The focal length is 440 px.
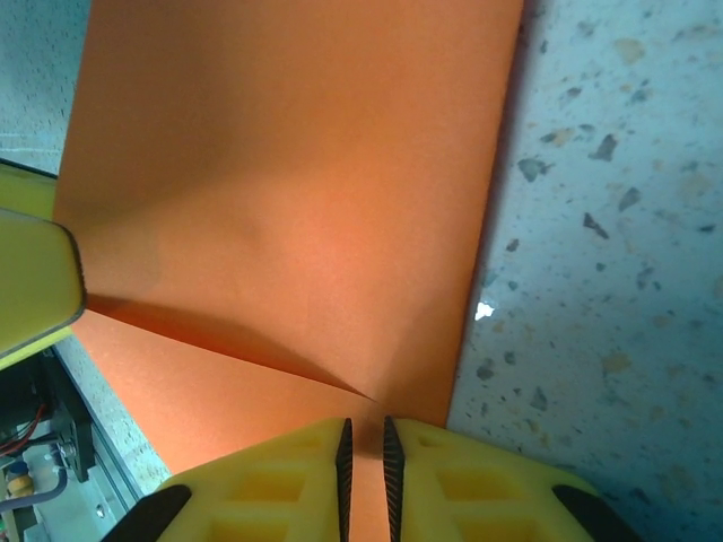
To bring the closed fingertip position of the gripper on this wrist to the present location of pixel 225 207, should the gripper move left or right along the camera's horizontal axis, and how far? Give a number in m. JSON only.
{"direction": "left", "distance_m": 0.033}

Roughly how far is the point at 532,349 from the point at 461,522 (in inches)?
1.10

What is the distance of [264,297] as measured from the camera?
101 millimetres

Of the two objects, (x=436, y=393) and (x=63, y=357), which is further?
(x=63, y=357)

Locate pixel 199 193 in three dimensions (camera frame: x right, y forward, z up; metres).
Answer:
(-0.039, 0.106, 0.020)

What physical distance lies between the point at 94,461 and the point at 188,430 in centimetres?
26.3

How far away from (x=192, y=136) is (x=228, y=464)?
0.075m

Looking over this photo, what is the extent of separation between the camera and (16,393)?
339 millimetres

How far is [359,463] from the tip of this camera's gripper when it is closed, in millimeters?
8

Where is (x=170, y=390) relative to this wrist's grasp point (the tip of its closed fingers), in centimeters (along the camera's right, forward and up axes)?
(-5.7, 3.4, 0.1)

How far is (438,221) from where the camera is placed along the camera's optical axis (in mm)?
74

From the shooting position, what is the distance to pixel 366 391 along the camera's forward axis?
0.299 feet

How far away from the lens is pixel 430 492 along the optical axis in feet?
0.201

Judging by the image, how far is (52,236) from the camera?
0.067 m

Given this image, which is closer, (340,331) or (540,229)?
(540,229)

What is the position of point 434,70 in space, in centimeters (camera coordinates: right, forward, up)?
(1.1, 6.9, 3.2)

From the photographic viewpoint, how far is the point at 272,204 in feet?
0.310

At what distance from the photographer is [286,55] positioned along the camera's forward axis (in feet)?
0.281

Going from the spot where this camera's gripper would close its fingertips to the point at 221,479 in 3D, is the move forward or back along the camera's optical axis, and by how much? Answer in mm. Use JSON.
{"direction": "back", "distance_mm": 28}

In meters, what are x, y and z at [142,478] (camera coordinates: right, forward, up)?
(-0.122, 0.243, -0.113)

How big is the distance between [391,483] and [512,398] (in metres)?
0.027

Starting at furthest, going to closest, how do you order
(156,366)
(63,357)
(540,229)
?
(63,357) → (156,366) → (540,229)

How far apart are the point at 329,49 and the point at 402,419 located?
2.79 inches

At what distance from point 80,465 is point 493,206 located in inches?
14.56

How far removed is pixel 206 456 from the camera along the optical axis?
129 mm

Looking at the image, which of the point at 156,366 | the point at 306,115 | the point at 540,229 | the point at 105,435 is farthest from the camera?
the point at 105,435

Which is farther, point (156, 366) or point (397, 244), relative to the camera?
point (156, 366)
